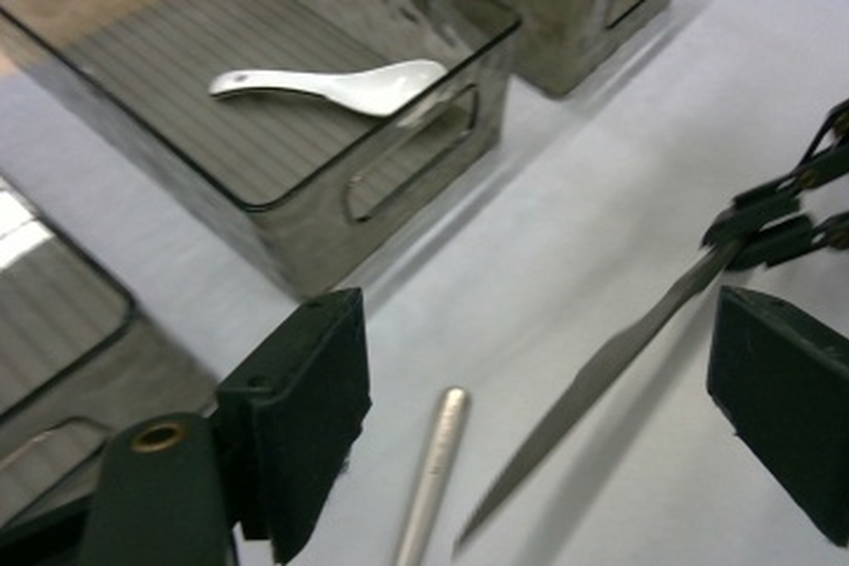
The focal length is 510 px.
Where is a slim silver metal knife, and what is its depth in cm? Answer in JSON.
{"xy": [590, 378], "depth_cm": 23.1}
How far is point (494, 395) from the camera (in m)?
0.227
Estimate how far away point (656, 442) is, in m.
0.224
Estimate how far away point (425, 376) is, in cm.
22.8
